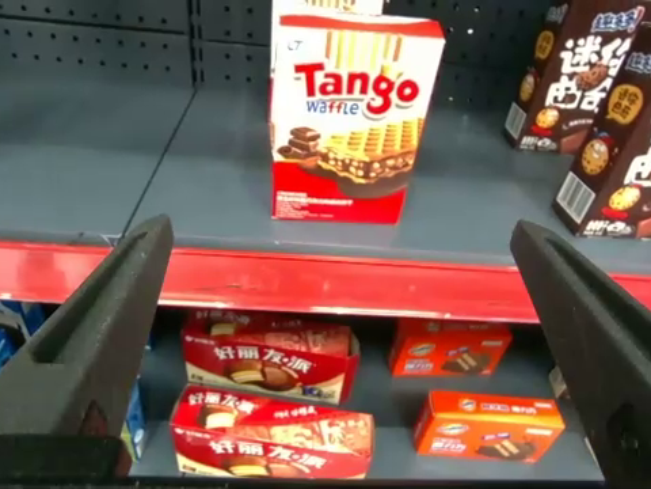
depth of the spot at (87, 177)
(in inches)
13.6
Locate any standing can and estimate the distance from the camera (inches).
Can't see any standing can
